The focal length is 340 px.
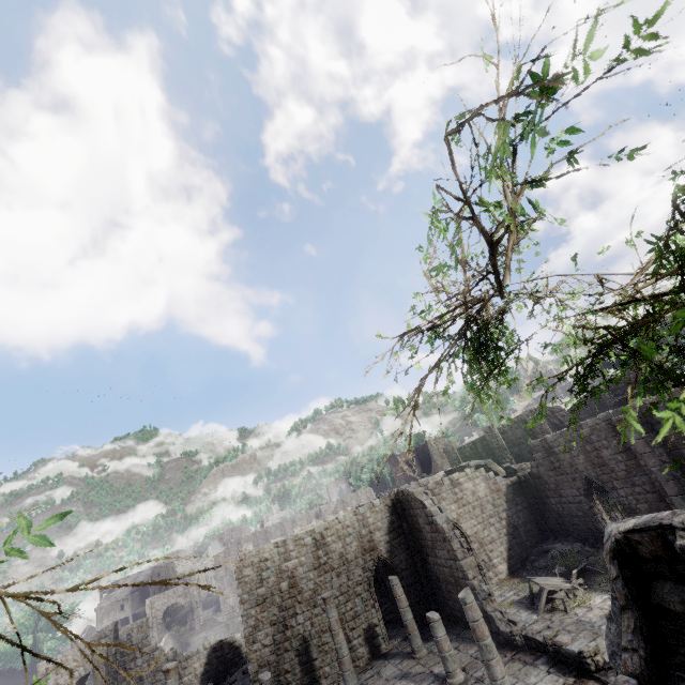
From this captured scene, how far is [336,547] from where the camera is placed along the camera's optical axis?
20281 mm

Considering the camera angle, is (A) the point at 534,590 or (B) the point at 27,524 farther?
(A) the point at 534,590

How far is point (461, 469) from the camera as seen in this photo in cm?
3092

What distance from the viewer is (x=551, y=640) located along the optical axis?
12398mm

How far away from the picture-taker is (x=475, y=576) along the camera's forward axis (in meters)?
16.3

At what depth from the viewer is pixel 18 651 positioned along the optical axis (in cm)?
5188

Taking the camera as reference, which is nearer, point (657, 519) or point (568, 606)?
point (657, 519)

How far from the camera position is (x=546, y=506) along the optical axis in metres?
23.2

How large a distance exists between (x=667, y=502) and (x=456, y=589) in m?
11.0

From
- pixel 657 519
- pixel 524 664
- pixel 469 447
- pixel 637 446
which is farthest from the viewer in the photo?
pixel 469 447

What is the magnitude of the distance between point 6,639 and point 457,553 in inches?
778

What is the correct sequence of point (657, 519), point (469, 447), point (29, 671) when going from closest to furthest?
point (657, 519), point (469, 447), point (29, 671)

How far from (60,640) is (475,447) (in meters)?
72.7

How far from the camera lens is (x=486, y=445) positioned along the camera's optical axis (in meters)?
34.6

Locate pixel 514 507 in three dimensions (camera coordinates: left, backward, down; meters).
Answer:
(-11.94, -23.80, 11.49)

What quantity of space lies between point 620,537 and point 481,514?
21639 millimetres

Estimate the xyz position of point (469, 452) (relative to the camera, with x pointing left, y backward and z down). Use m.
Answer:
(-13.22, -35.69, 11.43)

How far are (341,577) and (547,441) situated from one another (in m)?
15.2

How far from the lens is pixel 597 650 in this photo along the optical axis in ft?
36.4

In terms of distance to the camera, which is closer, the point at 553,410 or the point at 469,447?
the point at 553,410

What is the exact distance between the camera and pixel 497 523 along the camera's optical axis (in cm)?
2302

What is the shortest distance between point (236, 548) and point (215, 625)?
34.7 ft

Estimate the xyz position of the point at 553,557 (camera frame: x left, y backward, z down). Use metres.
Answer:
(-12.52, -20.28, 12.71)
